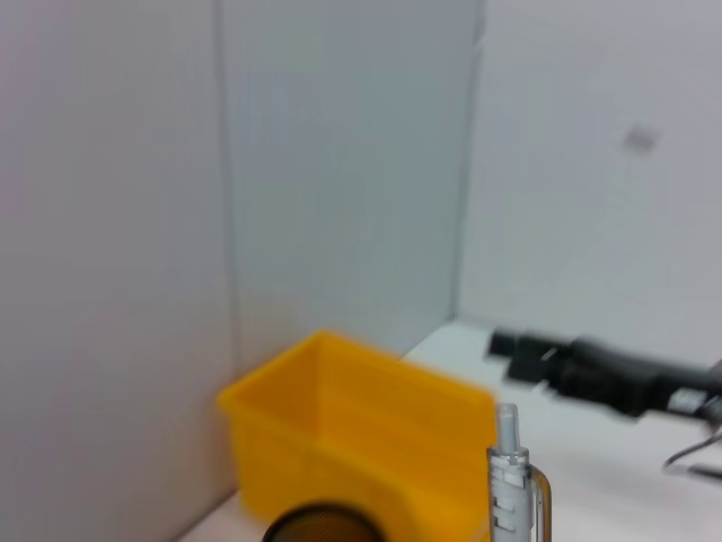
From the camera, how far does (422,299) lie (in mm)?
842

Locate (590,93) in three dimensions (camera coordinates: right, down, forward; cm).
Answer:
(26.0, -19.9, 76.1)

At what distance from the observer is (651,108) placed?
0.73 metres

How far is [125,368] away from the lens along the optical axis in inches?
19.46

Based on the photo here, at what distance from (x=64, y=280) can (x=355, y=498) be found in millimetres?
244

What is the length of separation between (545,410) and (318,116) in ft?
1.25

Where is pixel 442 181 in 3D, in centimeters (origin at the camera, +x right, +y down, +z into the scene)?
(10.5, -10.9, 80.6)

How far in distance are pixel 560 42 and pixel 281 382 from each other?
480 millimetres

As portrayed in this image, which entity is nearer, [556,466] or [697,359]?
[556,466]

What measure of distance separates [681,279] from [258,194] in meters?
0.50

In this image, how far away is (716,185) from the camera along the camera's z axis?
721mm

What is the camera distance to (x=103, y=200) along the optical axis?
443 millimetres

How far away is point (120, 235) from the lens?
1.512 feet

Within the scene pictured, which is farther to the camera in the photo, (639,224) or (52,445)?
(639,224)

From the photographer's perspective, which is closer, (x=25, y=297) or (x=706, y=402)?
(x=25, y=297)

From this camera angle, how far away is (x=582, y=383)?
1.698ft

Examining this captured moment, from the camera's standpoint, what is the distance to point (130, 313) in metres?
0.48

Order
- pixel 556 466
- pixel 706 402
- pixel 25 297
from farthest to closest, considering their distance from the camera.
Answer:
1. pixel 556 466
2. pixel 706 402
3. pixel 25 297

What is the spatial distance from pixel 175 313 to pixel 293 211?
0.14 m

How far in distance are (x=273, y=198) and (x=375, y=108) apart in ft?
0.50

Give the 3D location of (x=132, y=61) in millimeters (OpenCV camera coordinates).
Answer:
(-138, -133, 433)

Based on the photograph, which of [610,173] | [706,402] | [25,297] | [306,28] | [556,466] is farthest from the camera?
[610,173]

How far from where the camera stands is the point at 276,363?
1.936 ft
